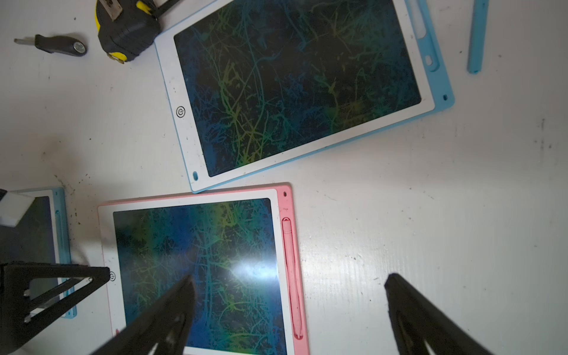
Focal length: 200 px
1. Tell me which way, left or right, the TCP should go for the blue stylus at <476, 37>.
right
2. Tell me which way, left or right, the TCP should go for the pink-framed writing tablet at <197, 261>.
left
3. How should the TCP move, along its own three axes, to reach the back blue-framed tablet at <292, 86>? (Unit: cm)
right by 1 centimeter, up by 7 centimeters and forward by 16 centimeters
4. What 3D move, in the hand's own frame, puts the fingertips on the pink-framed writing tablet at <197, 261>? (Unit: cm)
left by 11 centimeters, down by 10 centimeters and forward by 11 centimeters
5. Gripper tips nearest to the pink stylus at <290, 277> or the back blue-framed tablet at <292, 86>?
the pink stylus
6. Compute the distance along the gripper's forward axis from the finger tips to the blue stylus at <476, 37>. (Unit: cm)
roughly 14 centimeters
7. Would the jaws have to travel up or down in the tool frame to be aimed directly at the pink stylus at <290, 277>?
down
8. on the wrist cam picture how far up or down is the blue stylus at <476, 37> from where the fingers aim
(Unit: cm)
up by 11 centimeters
